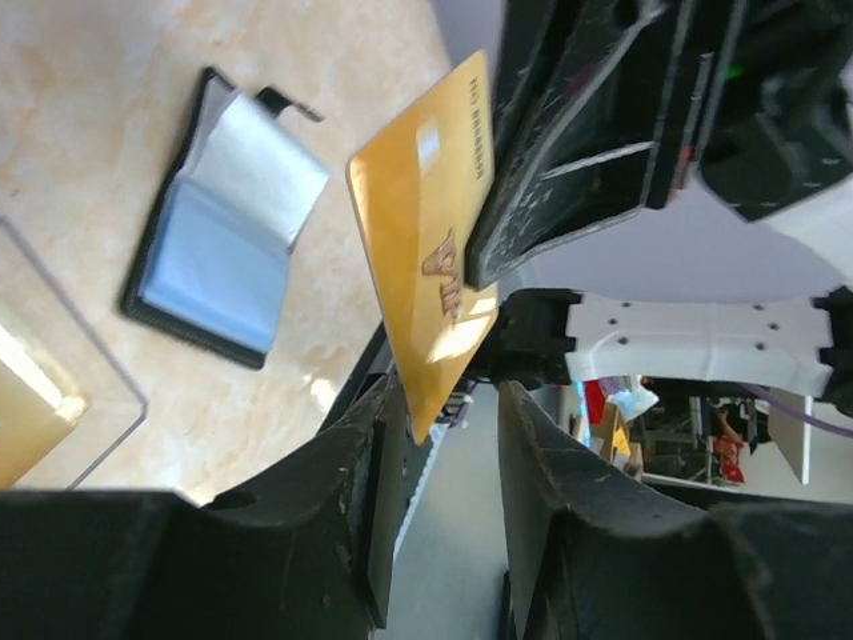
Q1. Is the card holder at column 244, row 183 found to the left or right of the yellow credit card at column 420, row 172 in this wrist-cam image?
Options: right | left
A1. left

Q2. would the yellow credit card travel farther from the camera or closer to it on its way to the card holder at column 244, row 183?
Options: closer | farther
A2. farther

